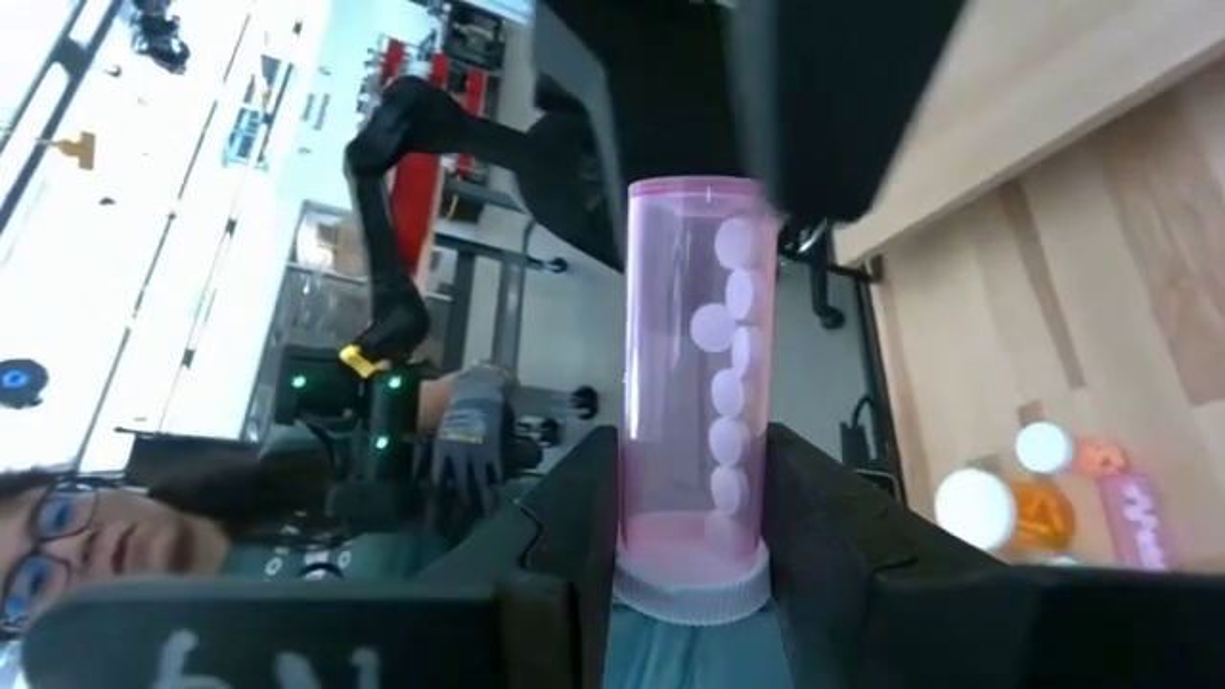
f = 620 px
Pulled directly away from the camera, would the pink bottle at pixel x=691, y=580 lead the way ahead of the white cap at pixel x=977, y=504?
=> no
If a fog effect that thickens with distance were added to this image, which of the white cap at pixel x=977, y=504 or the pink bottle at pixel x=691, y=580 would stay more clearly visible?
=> the pink bottle
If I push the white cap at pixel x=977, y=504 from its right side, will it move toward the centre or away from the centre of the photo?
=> toward the centre
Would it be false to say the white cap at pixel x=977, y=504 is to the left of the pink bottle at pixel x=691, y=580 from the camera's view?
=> yes
